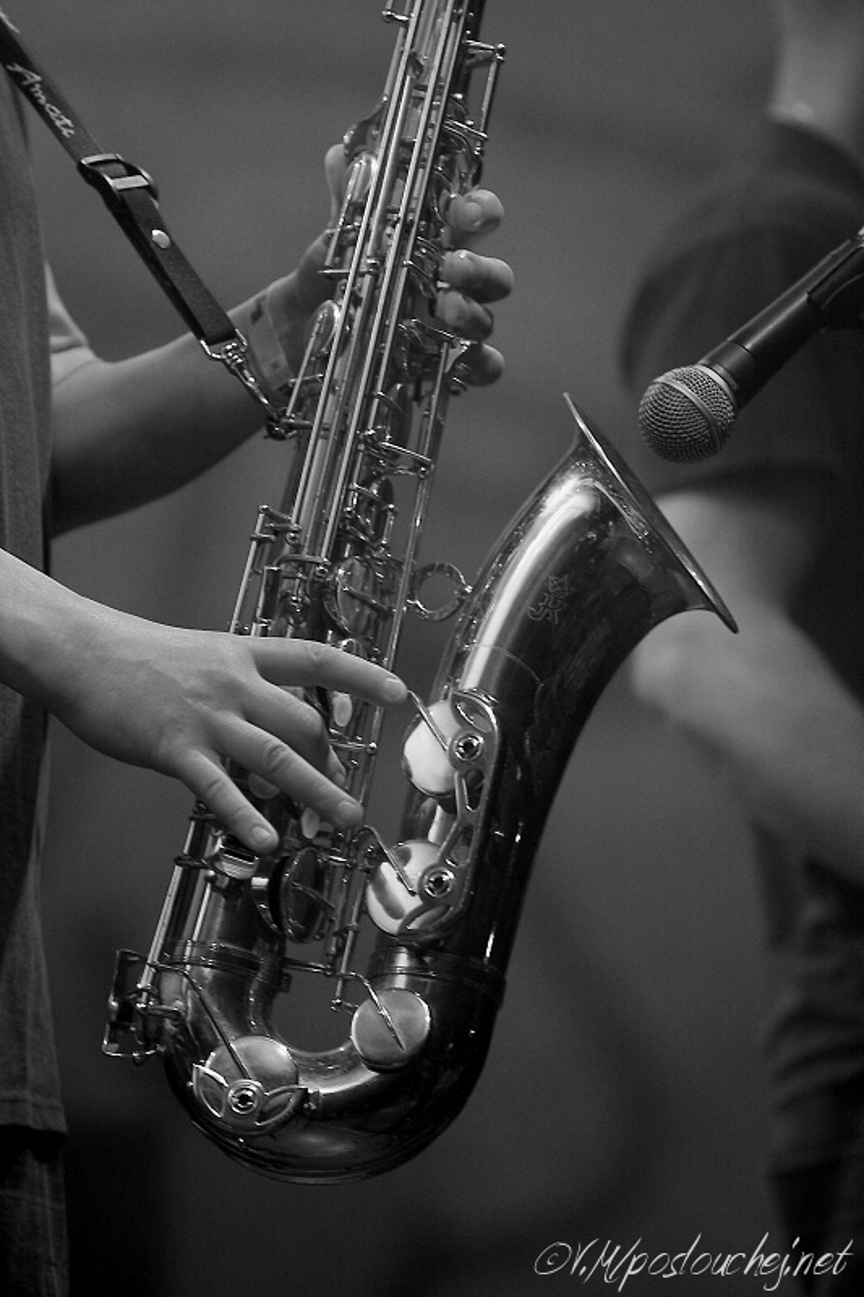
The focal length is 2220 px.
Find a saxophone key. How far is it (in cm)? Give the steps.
Position in the image: (391, 1028)
Edges: (365, 1062), (417, 994)
Apparent span = √((417 − 365)² + (1062 − 994)²) = 86 px
Physical span ≈ 4.5 cm
Distance = focal length × physical span ÷ apparent span = 2220 × 4.5 ÷ 86 = 116.2 cm
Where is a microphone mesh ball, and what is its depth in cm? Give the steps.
Position in the image: (686, 414)
Edges: (652, 449), (720, 378)
Apparent span = √((720 − 652)² + (449 − 378)²) = 98 px
Physical span ≈ 4.6 cm
Distance = focal length × physical span ÷ apparent span = 2220 × 4.6 ÷ 98 = 104.2 cm
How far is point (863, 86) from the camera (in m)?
1.52
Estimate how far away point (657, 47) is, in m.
1.60
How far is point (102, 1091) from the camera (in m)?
1.54
